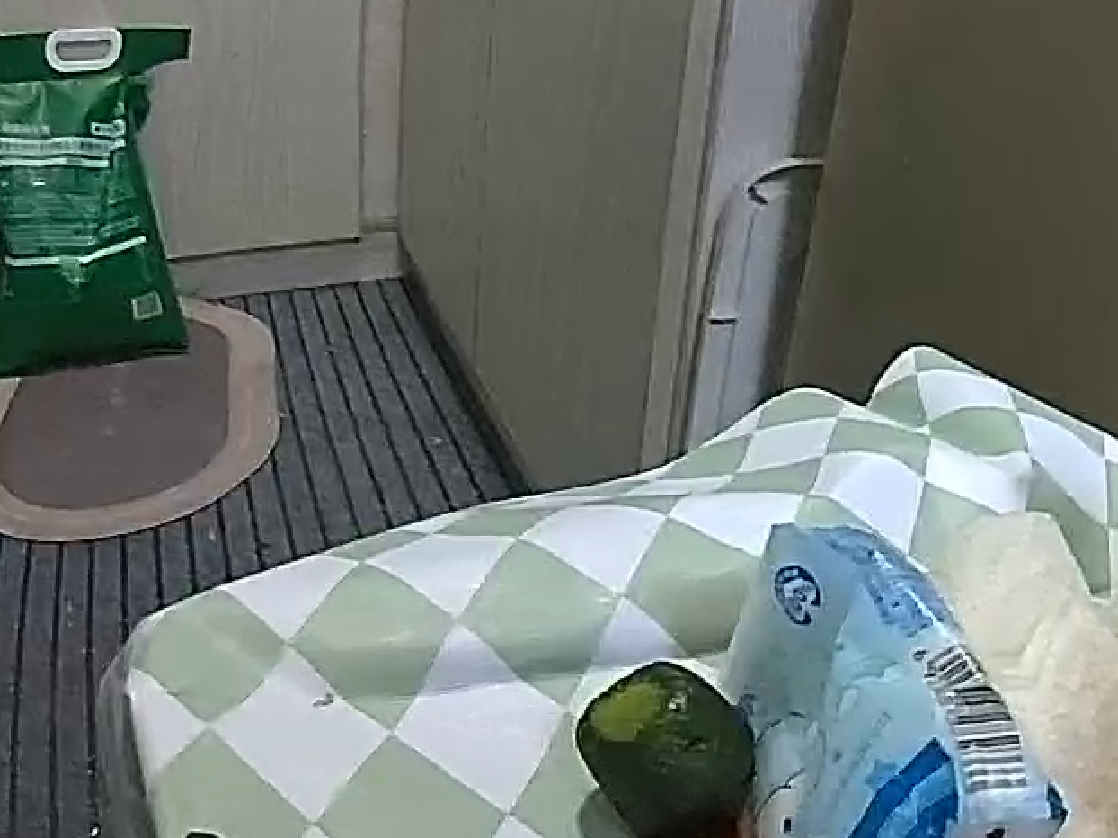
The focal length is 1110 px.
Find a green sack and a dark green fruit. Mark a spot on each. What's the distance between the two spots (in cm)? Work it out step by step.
Green sack: at (65, 105), depth ≈ 109.4 cm
Dark green fruit: at (664, 745), depth ≈ 18.2 cm
Offset across the image ≈ 92.0 cm
Depth offset = 109.4 - 18.2 = 91.2 cm
Straight-line distance = sqrt(offset across the image^2 + depth offset^2) = sqrt(92.0^2 + 91.2^2) = 129.5 cm
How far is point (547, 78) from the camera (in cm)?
82.2
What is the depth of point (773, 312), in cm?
69.1
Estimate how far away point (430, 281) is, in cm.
130.8
